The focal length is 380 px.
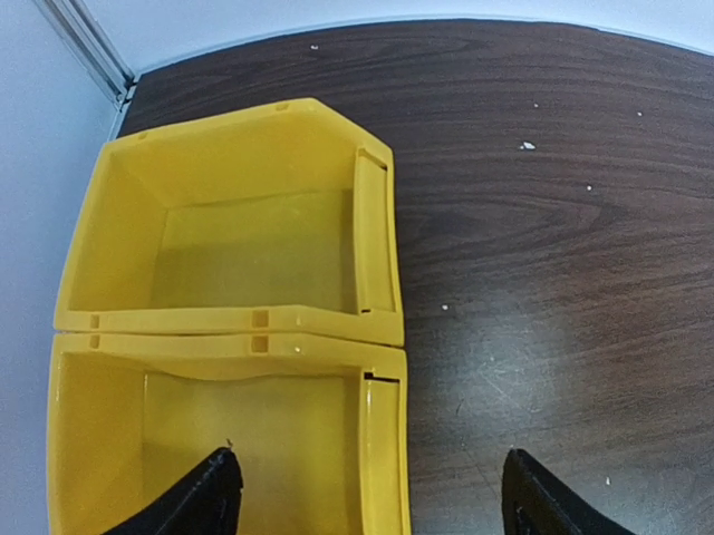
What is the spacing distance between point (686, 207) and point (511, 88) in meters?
0.179

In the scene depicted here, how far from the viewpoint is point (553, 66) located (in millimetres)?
282

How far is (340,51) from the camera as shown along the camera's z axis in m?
0.302

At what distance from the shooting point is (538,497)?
68 mm

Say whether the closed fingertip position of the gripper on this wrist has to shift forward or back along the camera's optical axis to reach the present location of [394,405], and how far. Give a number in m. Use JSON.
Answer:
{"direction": "forward", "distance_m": 0.074}

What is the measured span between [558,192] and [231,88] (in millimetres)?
288

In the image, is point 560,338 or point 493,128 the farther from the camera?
point 493,128

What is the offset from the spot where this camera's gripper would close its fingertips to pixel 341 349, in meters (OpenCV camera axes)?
(-0.011, -0.024, 0.061)

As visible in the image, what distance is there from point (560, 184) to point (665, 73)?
25.0cm

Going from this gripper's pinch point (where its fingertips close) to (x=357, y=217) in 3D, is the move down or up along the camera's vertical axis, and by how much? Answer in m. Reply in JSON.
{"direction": "up", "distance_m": 0.084}

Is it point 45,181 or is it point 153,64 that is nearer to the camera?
point 45,181

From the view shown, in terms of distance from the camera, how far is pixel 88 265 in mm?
169

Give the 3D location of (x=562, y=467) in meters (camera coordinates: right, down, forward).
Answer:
(0.115, 0.110, 0.180)

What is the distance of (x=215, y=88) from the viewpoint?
0.300m

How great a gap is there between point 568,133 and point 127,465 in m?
0.396

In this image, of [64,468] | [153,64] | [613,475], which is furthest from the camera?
[153,64]

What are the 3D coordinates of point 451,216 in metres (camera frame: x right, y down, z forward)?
(0.055, -0.040, 0.237)

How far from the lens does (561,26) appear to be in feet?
0.998

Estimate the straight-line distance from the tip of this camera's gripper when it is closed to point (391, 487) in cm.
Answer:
7.4

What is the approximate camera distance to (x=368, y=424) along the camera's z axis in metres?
0.159

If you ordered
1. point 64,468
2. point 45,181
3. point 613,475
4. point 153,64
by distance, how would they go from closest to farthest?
point 64,468 → point 613,475 → point 45,181 → point 153,64

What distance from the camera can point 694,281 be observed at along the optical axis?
8.14 inches

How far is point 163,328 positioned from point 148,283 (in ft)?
0.368

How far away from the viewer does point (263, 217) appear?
24.7 cm

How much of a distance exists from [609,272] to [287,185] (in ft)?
0.735

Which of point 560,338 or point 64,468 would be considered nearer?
point 64,468

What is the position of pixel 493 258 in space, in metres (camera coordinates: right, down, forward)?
(0.080, -0.013, 0.226)
